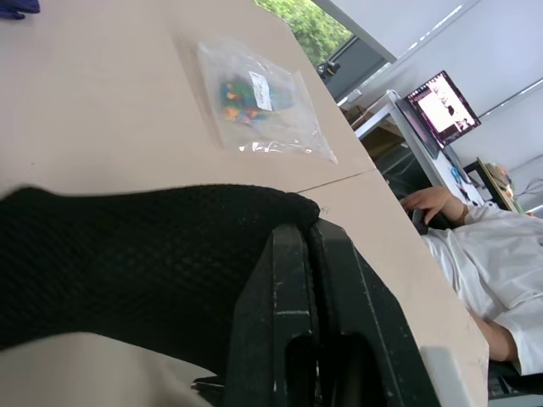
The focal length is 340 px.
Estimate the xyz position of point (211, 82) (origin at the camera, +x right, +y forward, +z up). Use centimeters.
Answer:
(-6.7, 37.5, 13.5)

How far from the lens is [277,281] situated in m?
0.065

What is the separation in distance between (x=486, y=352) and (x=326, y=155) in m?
0.463

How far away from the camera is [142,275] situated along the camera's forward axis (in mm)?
97

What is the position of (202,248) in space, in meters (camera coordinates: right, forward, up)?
(-0.020, 0.097, -0.013)

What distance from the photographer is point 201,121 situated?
340mm

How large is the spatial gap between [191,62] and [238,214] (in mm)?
331

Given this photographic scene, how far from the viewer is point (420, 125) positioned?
1447mm

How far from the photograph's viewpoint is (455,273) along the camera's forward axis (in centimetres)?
91.8

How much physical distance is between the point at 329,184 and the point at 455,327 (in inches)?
12.65

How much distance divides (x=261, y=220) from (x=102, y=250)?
0.050 m

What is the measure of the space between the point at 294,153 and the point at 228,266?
363mm

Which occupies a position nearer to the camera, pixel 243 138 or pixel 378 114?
pixel 243 138

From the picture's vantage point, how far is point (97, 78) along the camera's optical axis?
0.272 m

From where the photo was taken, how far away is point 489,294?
35.38 inches

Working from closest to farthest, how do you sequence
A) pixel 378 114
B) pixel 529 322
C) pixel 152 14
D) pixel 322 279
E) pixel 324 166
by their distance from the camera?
pixel 322 279 → pixel 152 14 → pixel 324 166 → pixel 529 322 → pixel 378 114

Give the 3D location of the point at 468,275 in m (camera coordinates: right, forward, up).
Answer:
(0.545, 0.919, -0.199)

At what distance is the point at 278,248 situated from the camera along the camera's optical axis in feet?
0.244

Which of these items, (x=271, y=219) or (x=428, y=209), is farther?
(x=428, y=209)

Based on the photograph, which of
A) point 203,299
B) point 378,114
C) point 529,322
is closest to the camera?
point 203,299

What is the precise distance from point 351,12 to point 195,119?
92.0 cm

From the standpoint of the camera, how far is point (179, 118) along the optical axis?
320 mm

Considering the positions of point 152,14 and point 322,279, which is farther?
point 152,14
